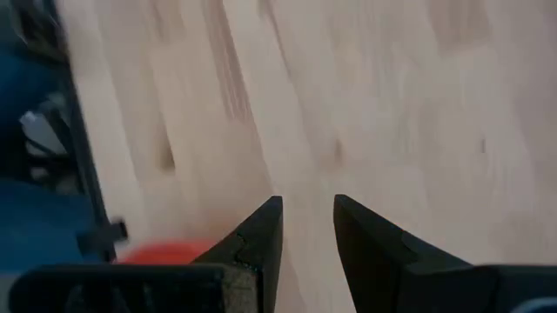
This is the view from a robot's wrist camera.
The estimated depth of the point at (133, 197) from the camera is 29.6 cm.
The image puts the point at (533, 193) at a depth of 25.0 cm.
Measured from the camera, the red bowl at (162, 252) is 27.4 cm away.
In this image, the depth of the point at (83, 90) is roughly 30.4 cm.
Between the point at (331, 12) and the point at (206, 277), the more distant from the lens is the point at (331, 12).
From the viewpoint of this photo, the point at (157, 70) is 29.3 cm away.
The depth at the point at (362, 45) is 26.8 cm.
The real-world distance between the red bowl at (162, 252) and the point at (331, 12) is approximately 28.4 cm.
